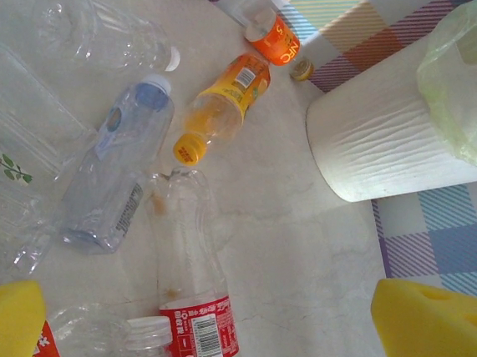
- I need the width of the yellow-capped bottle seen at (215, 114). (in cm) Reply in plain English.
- The width of the yellow-capped bottle seen at (215, 114) is 6.1 centimetres.
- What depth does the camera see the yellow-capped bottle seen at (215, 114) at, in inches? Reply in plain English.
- The estimated depth of the yellow-capped bottle seen at (215, 114) from the camera is 14.2 inches.
